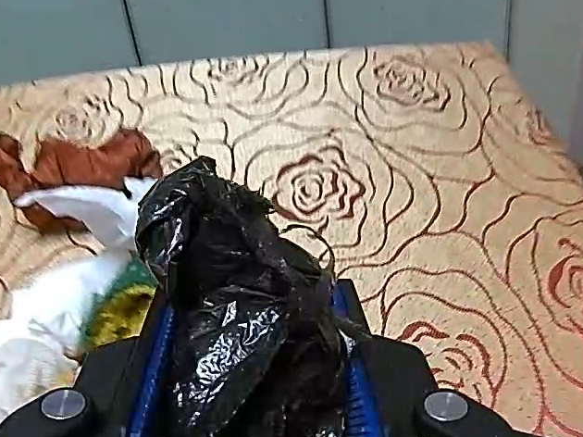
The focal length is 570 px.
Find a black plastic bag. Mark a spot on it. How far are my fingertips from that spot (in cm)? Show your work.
Where the fingertips would meet: pixel (259, 318), depth ≈ 12.9 cm
Black plastic bag: pixel (257, 369), depth ≈ 8.8 cm
Ahead = object depth - fingertip depth = 8.8 - 12.9 = -4.1 cm
Right of the fingertips ≈ -0.1 cm
Down from the fingertips ≈ -0.3 cm
Total distance = √(ahead² + right² + down²) = √((-4.1)² + (-0.1)² + (-0.3)²) = 4.1 cm
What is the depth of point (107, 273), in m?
0.263
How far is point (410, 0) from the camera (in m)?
1.012
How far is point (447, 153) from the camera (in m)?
0.342
